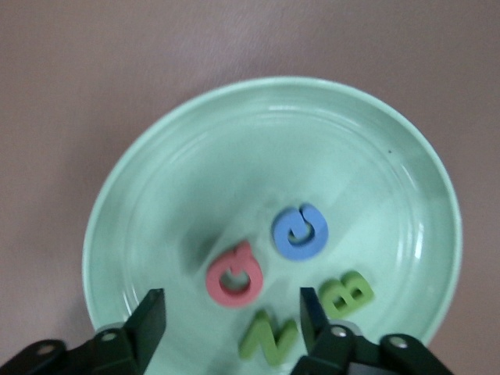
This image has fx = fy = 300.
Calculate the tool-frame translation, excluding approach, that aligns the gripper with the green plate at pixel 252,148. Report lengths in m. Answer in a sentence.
The alignment correction needed for the green plate at pixel 252,148 in the gripper's own frame is 0.011 metres right and 0.081 metres up.
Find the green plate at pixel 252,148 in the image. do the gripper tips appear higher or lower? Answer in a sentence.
The gripper tips are lower in the image.
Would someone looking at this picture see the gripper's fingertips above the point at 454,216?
No.
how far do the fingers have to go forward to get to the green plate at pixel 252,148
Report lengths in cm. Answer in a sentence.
The fingertips would draw level with the green plate at pixel 252,148 after a forward move of 0.8 centimetres.
